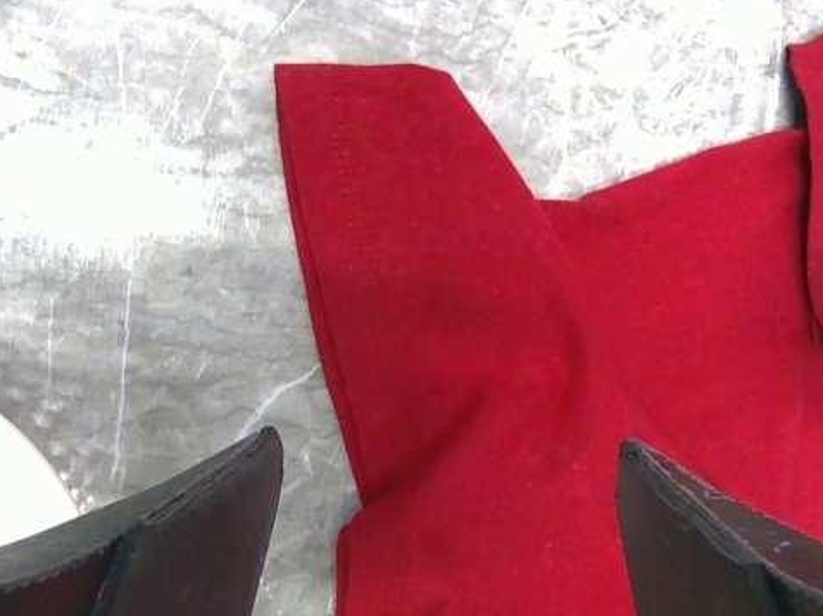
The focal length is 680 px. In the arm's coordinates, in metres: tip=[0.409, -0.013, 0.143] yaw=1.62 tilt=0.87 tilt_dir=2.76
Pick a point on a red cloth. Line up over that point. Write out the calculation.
Red cloth: pixel (504, 332)
Where the gripper would land: (315, 383)
Error right in the picture ≈ 0.081 m
Error up in the picture ≈ 0.019 m
Picture right, in the arm's axes = (cos(yaw), sin(yaw)) = (cos(1.62), sin(1.62)) = (-0.049, 0.999)
Picture up, in the arm's axes = (-sin(yaw), cos(yaw)) = (-0.999, -0.049)
Move = error right × picture right + error up × picture up = 0.081 × (-0.049, 0.999) + 0.019 × (-0.999, -0.049) = (-0.023, 0.080) m
Goal = tip + move = (0.409, -0.013) + (-0.023, 0.080) = (0.386, 0.067) m
Length of the move = √((-0.023)² + 0.080²) = 0.083 m
Lined up before the move (within 0.02 m)? 0.083 ≥ 0.02, so no
